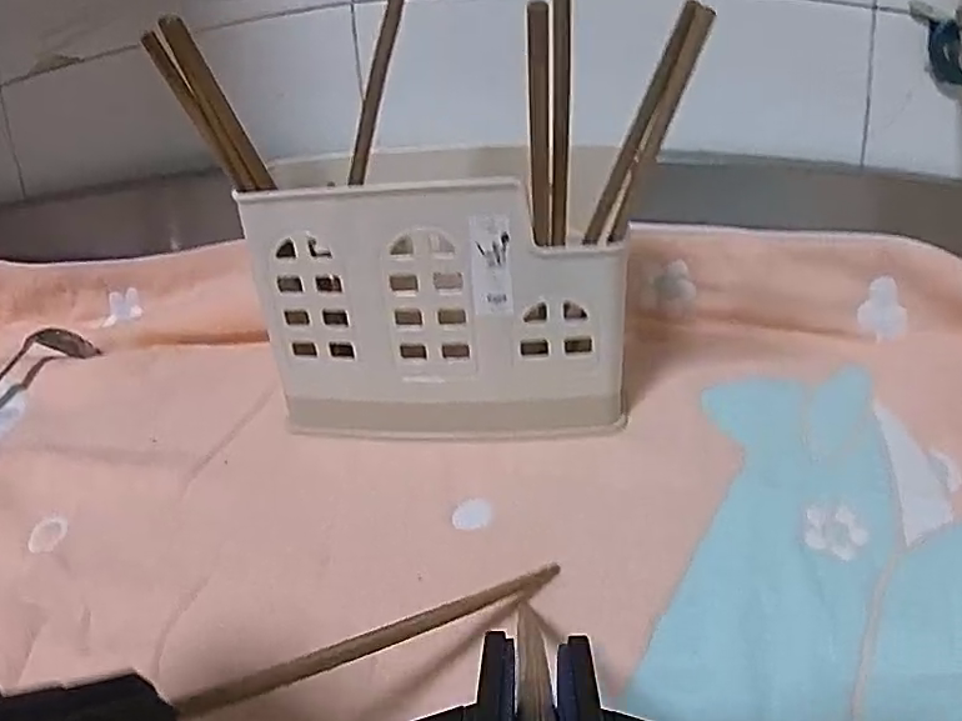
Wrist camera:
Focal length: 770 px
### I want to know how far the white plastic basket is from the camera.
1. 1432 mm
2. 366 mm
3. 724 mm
2. 366 mm

